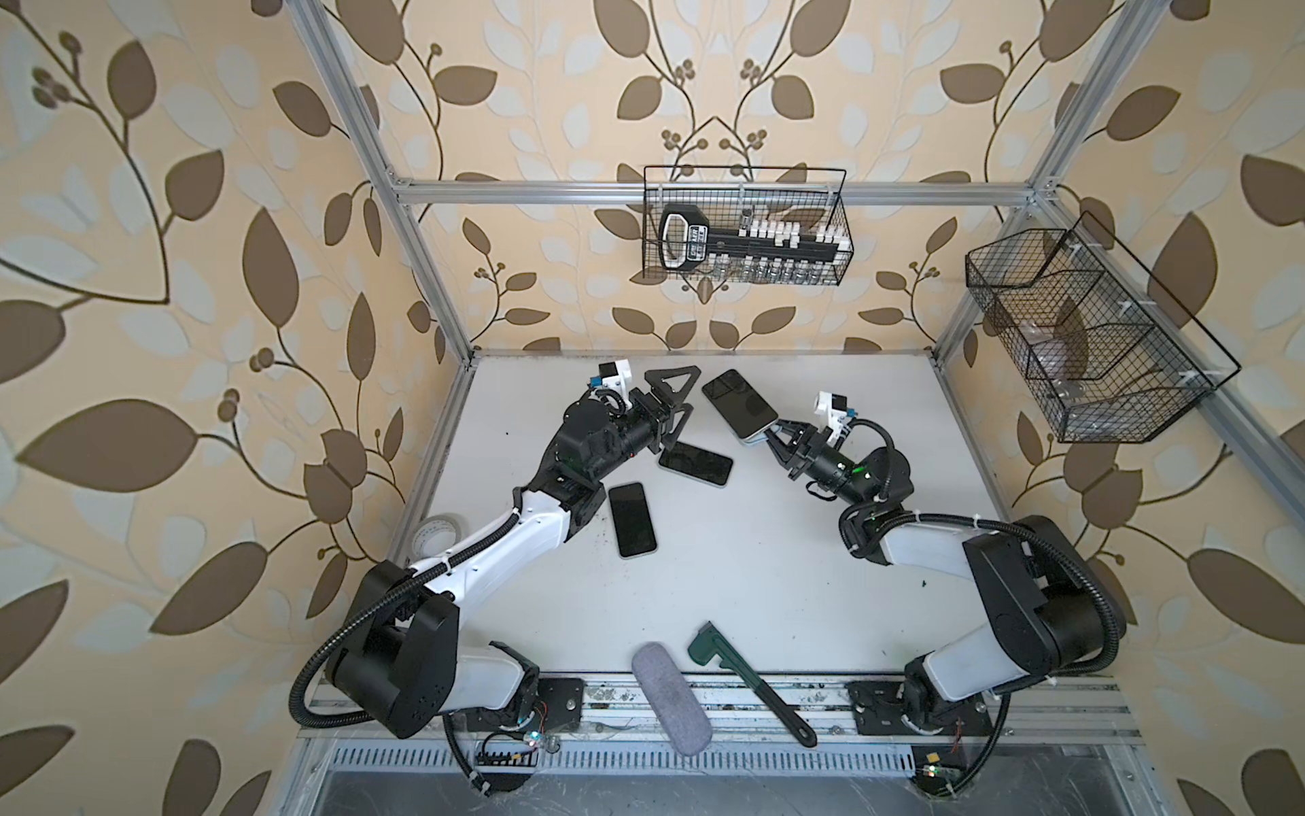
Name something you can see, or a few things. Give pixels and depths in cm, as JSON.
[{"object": "black socket tool set", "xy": [755, 250], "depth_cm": 85.0}, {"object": "left black smartphone", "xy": [634, 525], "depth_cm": 93.1}]
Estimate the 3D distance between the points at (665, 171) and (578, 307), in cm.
37.3
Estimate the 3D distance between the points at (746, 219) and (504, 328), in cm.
67.1
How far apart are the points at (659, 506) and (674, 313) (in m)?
0.459
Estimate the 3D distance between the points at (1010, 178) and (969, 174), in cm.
7.7
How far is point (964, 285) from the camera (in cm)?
90.9
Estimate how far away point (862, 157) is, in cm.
89.2
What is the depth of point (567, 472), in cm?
64.9
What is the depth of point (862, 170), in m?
0.914
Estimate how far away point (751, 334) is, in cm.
122.6
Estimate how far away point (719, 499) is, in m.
0.978
